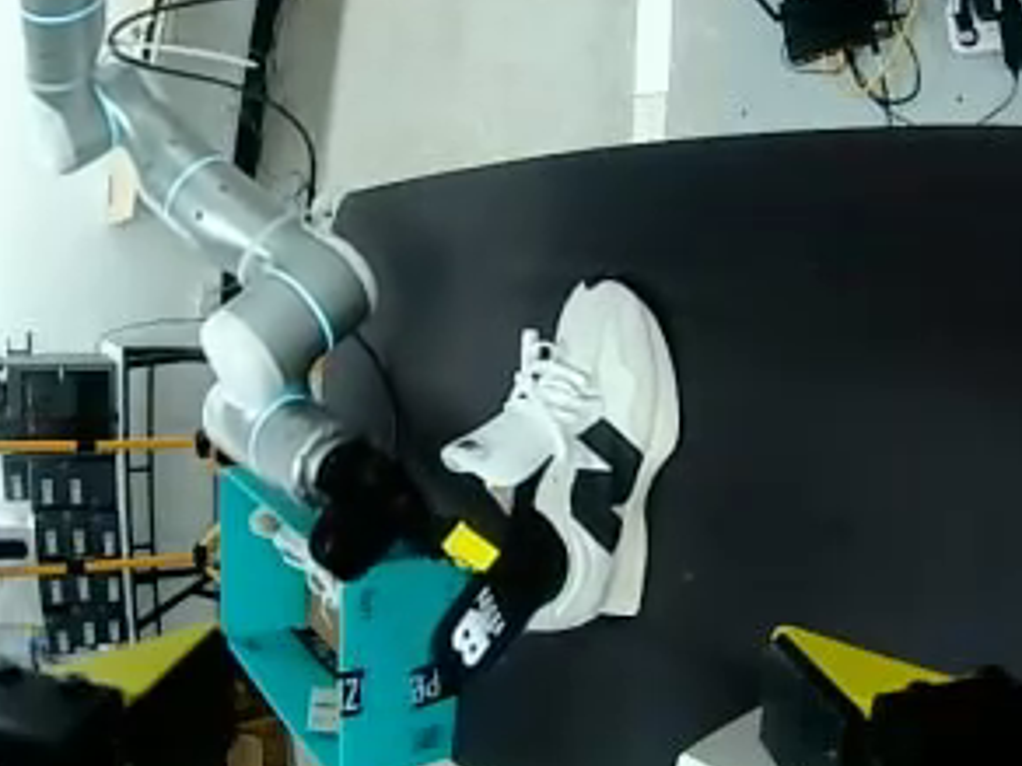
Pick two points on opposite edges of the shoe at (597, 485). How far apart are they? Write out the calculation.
Real size ~ 22.0 cm
Endpoints: (522, 339), (643, 572)
Size in pixels = sqrt((643 - 522)**2 + (572 - 339)**2) = 263 px
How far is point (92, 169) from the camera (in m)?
2.98
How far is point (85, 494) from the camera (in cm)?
275.2
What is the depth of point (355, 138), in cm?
264.6
